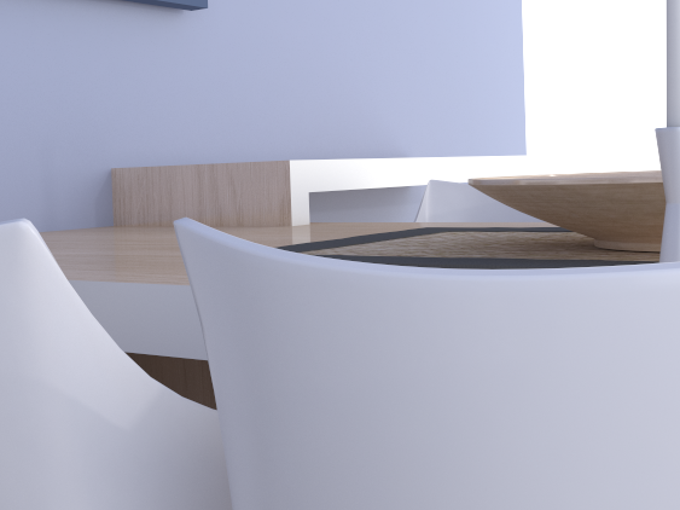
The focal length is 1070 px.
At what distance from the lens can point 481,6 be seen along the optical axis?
146 inches

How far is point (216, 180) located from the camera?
2.07 metres

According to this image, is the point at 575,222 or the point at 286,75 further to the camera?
the point at 286,75

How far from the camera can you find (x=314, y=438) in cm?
57

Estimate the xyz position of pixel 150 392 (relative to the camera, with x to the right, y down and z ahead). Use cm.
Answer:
(-15, 11, 83)

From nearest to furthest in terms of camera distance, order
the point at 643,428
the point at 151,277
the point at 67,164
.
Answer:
the point at 643,428, the point at 151,277, the point at 67,164

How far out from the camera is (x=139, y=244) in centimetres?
158

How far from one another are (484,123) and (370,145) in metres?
0.77

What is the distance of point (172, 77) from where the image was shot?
93.6 inches

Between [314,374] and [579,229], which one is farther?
[579,229]

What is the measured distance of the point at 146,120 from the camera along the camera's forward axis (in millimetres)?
2308

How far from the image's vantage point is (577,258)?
1.12 m

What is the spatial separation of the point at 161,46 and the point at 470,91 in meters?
1.55

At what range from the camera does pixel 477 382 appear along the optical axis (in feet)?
1.62

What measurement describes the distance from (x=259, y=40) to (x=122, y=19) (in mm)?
488

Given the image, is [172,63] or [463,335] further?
[172,63]

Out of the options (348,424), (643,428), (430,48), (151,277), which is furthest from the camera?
(430,48)

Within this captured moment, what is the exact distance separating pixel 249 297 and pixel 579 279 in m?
0.20

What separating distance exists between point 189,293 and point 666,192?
413 mm

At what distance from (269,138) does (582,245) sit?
1.52 metres

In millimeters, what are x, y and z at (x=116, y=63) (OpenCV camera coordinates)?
(-473, -406, 2226)

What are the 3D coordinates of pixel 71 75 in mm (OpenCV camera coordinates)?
(-542, -363, 2119)

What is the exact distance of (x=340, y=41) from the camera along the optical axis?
296 cm
